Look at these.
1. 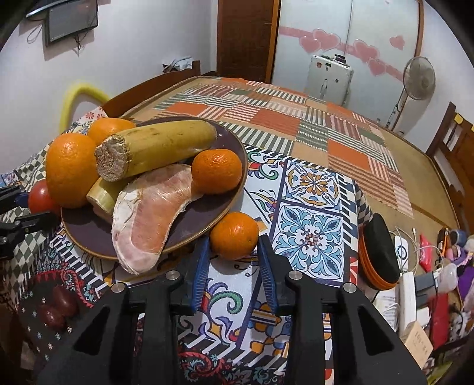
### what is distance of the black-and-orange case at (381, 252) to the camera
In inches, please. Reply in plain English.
8.3 in.

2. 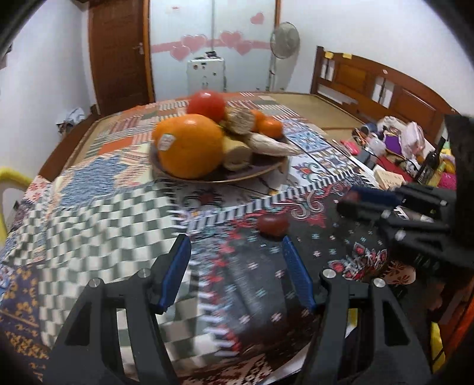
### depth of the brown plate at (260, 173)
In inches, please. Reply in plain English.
That's 7.3 in.

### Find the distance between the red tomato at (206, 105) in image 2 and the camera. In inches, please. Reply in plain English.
Roughly 7.2 in from the viewpoint.

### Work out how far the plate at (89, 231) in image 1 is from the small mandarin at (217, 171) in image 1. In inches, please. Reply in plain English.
Around 4.5 in, point to point.

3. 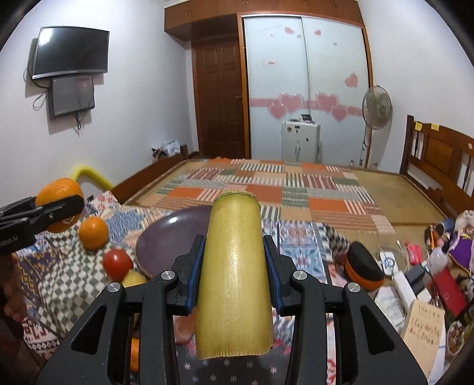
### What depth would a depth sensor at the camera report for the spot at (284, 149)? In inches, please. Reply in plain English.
That's 67.1 in.

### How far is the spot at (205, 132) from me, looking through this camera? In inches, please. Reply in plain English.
Estimated at 109.8 in.

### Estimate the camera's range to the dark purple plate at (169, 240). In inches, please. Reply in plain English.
The depth is 11.4 in.

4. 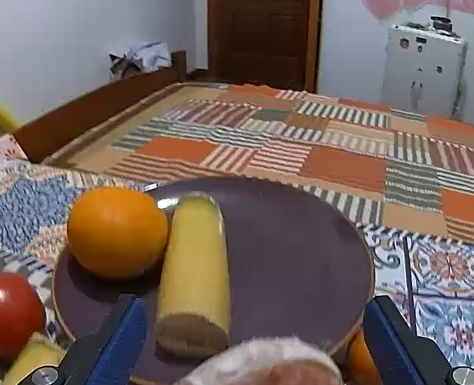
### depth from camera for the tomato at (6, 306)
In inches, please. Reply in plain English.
Its depth is about 6.3 in.

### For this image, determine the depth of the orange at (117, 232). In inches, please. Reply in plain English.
The depth is 7.7 in.

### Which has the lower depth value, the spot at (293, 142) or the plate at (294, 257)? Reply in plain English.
The plate at (294, 257) is the nearer one.

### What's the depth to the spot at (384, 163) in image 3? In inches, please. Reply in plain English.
Depth: 54.4 in.

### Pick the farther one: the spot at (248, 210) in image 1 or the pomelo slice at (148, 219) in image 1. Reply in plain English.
The more distant is the spot at (248, 210) in image 1.

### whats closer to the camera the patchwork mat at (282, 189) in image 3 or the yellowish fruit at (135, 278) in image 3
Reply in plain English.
The yellowish fruit is nearer.

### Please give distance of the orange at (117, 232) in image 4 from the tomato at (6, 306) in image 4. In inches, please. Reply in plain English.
It comes to 2.9 in.

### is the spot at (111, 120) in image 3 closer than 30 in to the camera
no

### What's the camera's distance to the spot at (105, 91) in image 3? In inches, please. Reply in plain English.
Somewhere near 43.5 in.

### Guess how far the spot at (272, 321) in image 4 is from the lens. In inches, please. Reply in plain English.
About 7.4 in from the camera.

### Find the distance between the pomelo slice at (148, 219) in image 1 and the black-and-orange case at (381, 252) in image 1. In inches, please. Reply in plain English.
It's about 12.5 in.

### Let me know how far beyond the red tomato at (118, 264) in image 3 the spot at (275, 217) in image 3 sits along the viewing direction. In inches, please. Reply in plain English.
Just about 18.6 in.

